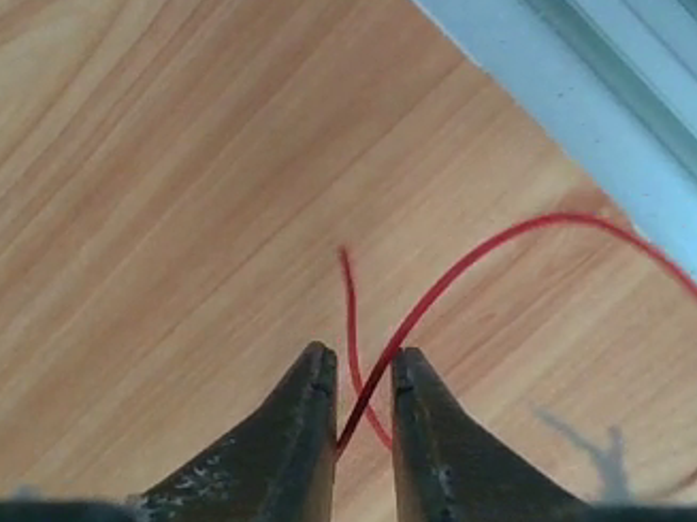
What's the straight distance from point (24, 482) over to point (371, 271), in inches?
Approx. 4 inches
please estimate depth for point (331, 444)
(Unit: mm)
Approx. 122 millimeters
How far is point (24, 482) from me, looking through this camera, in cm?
Approx. 20 centimeters
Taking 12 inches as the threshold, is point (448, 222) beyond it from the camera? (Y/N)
N
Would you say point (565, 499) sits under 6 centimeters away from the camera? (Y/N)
N
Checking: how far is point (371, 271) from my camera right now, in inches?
Approx. 8 inches
